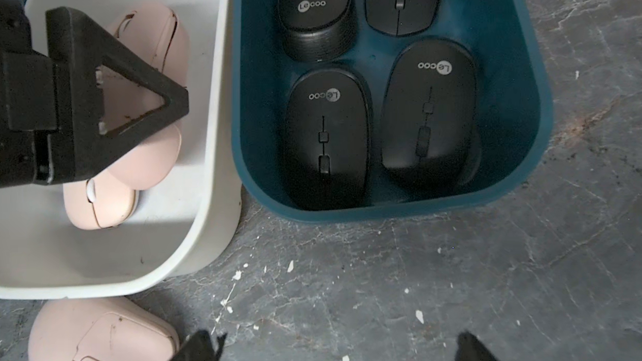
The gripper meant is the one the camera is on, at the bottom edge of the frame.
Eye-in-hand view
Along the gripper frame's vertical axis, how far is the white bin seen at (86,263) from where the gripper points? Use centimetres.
down: 8.9 centimeters

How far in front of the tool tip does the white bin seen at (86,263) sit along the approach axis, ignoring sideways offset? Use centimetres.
12.1 centimeters

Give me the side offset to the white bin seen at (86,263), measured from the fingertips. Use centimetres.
left: 17.9 centimeters

